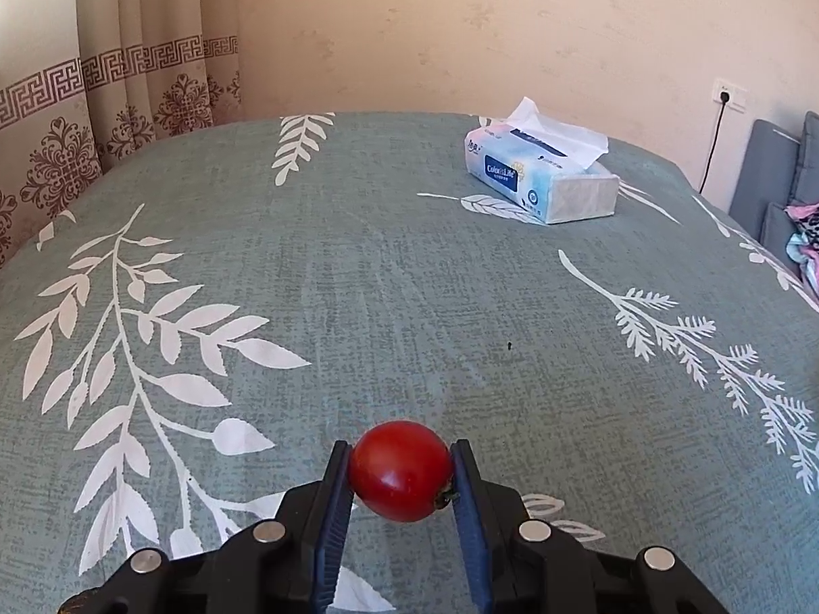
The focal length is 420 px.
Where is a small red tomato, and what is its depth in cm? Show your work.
Pixel: (399, 466)
Edges: (349, 461), (450, 480)
Apparent size = √((450 − 349)² + (480 − 461)²) = 103 px
Actual size ≈ 2.7 cm
Distance from the camera = focal length × actual size ÷ apparent size = 420 × 2.7 ÷ 103 = 11.0 cm
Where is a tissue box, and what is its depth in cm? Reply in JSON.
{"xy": [512, 161], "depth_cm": 31.4}
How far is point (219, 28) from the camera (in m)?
0.71
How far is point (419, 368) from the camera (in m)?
0.20
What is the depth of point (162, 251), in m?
0.27
